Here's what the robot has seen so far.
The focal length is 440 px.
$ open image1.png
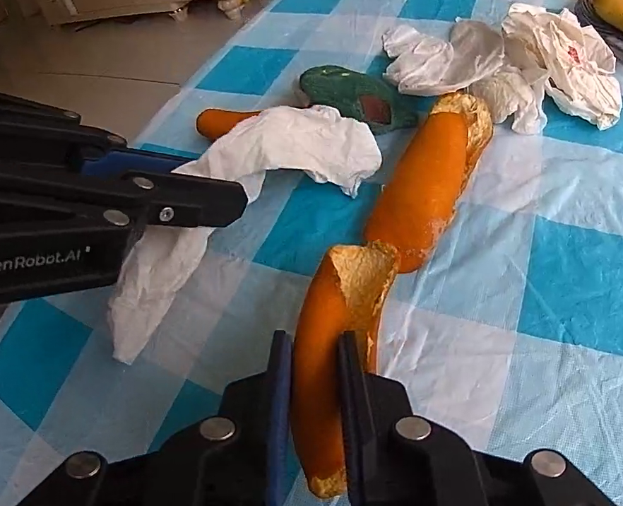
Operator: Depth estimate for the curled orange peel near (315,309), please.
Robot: Maybe 0.126 m.
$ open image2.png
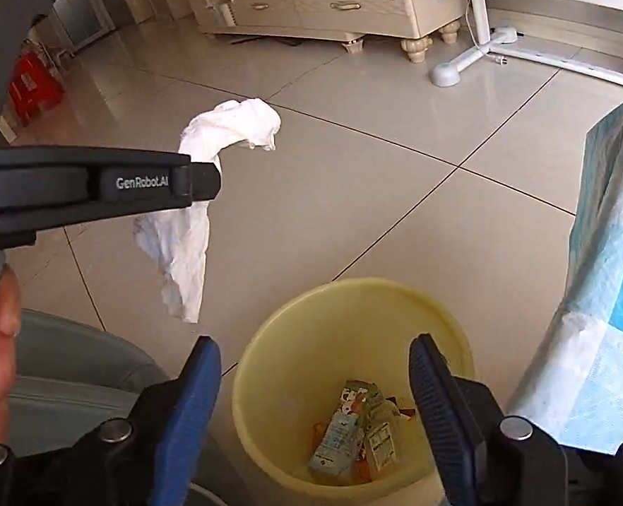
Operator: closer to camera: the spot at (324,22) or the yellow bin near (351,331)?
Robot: Should be the yellow bin near (351,331).
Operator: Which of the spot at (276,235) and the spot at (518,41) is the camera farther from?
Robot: The spot at (518,41).
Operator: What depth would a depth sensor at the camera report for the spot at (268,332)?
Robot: About 0.422 m from the camera.
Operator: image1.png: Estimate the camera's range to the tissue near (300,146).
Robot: Looks like 0.169 m.
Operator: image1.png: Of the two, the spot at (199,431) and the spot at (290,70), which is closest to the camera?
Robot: The spot at (199,431), I think.
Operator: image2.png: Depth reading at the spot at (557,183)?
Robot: 0.765 m from the camera.
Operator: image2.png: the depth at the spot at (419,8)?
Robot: The camera is 1.127 m from the spot at (419,8).
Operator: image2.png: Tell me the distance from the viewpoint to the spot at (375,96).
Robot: About 1.201 m from the camera.
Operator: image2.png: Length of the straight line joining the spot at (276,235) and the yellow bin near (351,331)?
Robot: My estimate is 0.473 m.
